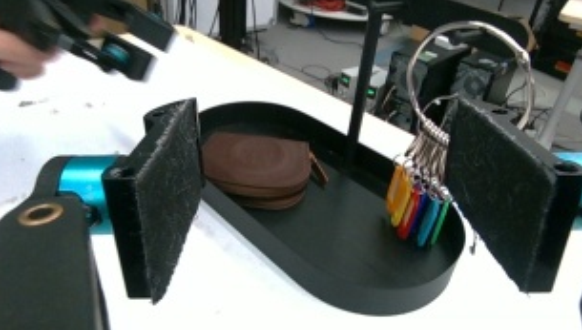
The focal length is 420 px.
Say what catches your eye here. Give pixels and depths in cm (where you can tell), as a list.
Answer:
- metal ring (470, 65)
- tags (416, 199): 32.5 cm

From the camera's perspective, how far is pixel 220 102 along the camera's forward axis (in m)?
0.541

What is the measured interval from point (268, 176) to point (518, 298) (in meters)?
0.219

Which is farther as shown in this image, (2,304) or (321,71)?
(321,71)

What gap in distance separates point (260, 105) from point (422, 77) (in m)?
1.225

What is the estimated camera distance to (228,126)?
47.6 centimetres

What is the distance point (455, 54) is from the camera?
1631mm

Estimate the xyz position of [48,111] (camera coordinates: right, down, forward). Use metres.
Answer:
(-0.286, -0.063, 0.487)

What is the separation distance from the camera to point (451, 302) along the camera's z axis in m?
0.309

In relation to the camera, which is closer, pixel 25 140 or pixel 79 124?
pixel 25 140

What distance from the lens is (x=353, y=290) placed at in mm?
283

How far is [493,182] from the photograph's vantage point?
93mm

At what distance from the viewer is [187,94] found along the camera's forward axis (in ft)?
1.805

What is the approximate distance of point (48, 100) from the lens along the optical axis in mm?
509

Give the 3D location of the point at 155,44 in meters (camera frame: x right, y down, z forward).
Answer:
(-0.119, -0.106, 0.362)

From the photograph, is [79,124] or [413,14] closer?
[413,14]

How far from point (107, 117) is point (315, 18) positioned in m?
2.736

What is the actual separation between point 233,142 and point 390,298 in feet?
0.694
